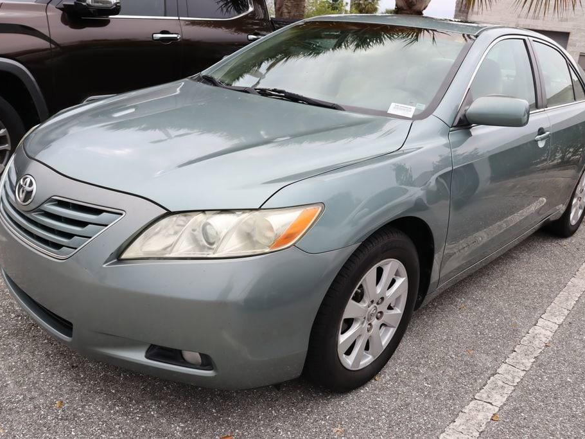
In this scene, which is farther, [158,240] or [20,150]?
[20,150]

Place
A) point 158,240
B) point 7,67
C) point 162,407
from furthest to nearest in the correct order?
point 7,67 → point 162,407 → point 158,240

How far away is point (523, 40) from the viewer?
3.73 metres

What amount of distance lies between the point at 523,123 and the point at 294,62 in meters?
1.27

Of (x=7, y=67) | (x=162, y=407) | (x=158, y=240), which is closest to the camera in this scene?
(x=158, y=240)

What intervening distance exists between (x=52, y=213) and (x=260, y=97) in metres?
1.28

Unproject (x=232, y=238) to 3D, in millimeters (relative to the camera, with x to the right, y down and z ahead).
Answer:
(-201, 63, 2041)

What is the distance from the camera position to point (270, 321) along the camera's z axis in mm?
2078

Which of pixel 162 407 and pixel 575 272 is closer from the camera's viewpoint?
pixel 162 407

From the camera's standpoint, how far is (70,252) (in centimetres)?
211

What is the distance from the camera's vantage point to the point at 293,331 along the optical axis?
2162mm

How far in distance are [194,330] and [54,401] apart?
0.79 metres

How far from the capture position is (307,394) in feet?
8.43

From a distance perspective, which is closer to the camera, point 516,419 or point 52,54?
point 516,419

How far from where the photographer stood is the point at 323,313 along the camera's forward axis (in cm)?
225

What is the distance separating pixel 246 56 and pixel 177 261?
6.70 feet

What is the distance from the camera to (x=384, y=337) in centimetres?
270

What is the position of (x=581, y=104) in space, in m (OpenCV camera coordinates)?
(2.07, -0.82, 4.35)

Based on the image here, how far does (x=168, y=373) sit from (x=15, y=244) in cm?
80

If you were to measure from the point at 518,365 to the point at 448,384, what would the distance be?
47 cm

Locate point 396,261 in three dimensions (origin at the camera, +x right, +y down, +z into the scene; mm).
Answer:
(440, 176, 2568)

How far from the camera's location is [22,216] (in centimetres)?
236

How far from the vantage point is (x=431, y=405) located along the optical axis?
2612 millimetres
